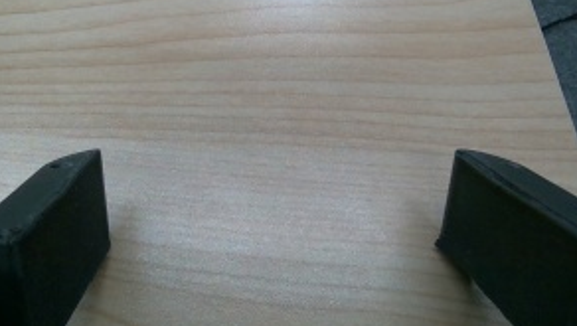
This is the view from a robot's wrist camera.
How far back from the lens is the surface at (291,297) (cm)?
I'd say 9.9 cm.

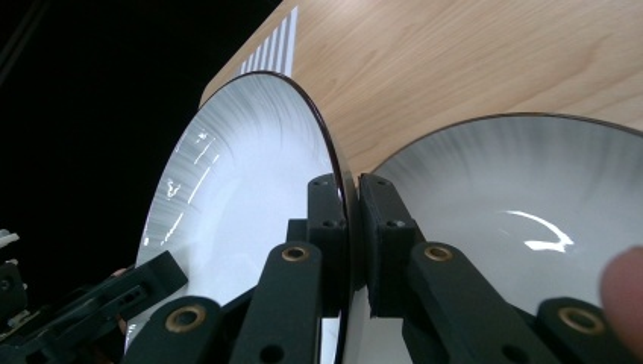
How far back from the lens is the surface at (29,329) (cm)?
I'd say 19.2 cm.

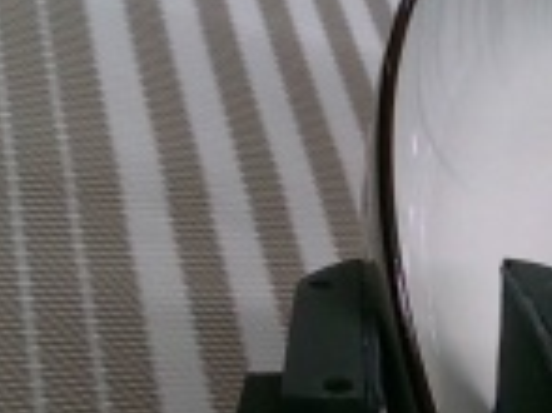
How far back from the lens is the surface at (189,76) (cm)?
I'd say 23.9 cm.

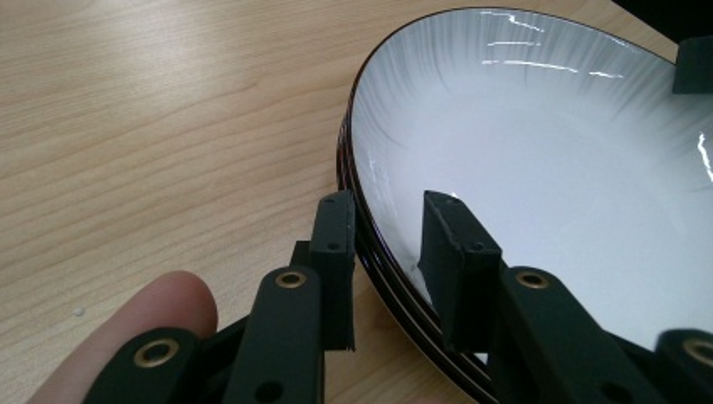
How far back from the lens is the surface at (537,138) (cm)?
I'd say 18.2 cm.

